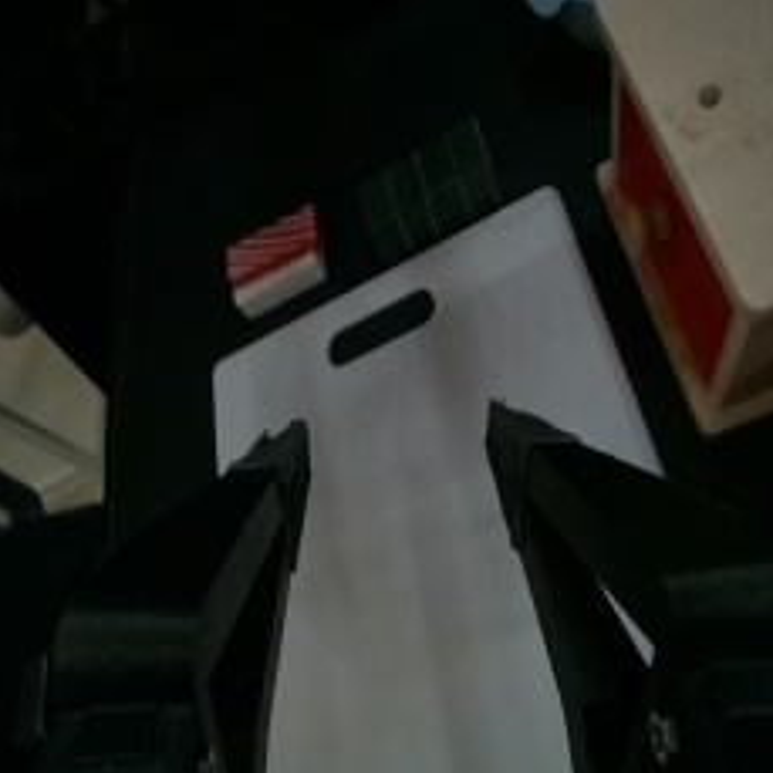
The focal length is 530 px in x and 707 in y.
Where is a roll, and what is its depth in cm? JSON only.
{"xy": [430, 187], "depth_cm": 37.3}
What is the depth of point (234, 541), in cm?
8.7
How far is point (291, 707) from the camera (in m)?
0.32
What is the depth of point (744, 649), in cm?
7.0
